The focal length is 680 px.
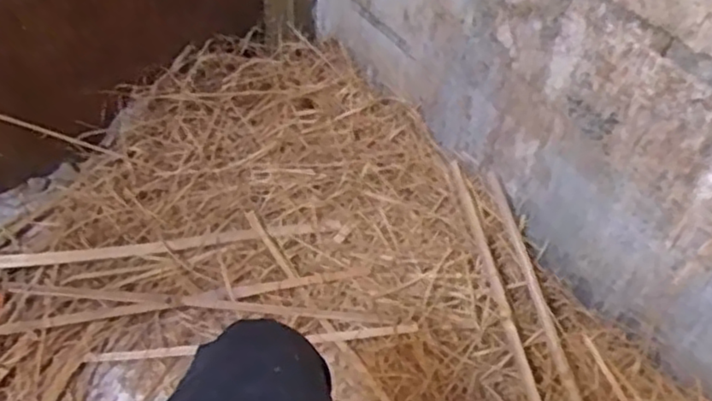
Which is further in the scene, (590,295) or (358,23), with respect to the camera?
(358,23)

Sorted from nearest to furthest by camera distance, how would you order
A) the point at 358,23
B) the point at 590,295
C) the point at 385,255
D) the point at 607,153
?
the point at 607,153 < the point at 590,295 < the point at 385,255 < the point at 358,23

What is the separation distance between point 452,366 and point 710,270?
40.9 cm

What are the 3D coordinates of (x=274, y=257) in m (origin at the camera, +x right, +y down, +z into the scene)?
(-0.141, 0.099, 1.172)

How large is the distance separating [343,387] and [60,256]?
53.3cm

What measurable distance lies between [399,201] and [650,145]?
1.553ft

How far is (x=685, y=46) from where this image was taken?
0.75 metres

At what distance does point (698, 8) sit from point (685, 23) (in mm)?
22

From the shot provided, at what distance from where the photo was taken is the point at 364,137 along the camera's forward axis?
3.941 feet

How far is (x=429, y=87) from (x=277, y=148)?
12.24 inches

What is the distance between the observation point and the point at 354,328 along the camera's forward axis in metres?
1.11

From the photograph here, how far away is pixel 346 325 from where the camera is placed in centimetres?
111.5

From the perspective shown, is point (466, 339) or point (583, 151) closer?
point (583, 151)

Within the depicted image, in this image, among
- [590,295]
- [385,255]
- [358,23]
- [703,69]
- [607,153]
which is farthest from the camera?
[358,23]

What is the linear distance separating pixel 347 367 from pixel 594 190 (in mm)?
468

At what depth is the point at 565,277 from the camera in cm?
106.9

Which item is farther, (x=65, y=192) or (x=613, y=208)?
(x=65, y=192)

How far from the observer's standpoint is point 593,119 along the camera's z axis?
0.90m

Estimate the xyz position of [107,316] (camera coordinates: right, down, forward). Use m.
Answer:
(-0.400, 0.187, 1.088)

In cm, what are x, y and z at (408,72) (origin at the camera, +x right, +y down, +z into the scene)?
(9.0, -22.0, 116.5)

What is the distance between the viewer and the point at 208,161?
1.29 metres

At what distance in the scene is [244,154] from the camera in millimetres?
1284

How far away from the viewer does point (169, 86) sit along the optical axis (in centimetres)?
133.5
